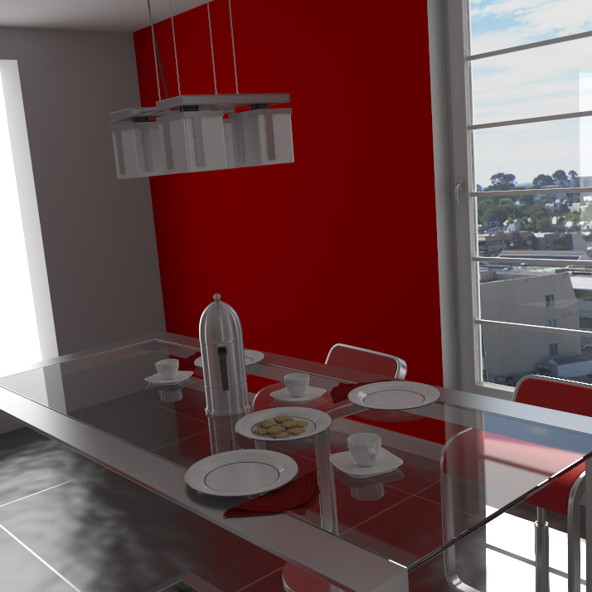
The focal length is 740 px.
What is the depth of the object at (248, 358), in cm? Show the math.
Endpoints: (195, 359), (263, 357)
Real size: about 20.6 cm
Size in the image = sqrt((263 - 195)^2 + (359 - 357)^2) = 68 px
Depth = focal length * real size / size in the image = 740 * 20.6 / 68 = 224.2 cm
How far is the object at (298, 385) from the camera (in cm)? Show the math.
Endpoints: (297, 372), (297, 397)
Real size: about 6.4 cm
Size in the image = 397 - 372 = 25 px
Depth = focal length * real size / size in the image = 740 * 6.4 / 25 = 189.4 cm
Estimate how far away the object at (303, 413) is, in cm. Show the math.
Endpoints: (235, 428), (331, 420)
Real size: about 21.4 cm
Size in the image = sqrt((331 - 235)^2 + (428 - 420)^2) = 96 px
Depth = focal length * real size / size in the image = 740 * 21.4 / 96 = 165.0 cm
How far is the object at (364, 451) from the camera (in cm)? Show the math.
Endpoints: (364, 432), (364, 466)
Real size: about 6.4 cm
Size in the image = 466 - 432 = 34 px
Depth = focal length * real size / size in the image = 740 * 6.4 / 34 = 139.3 cm
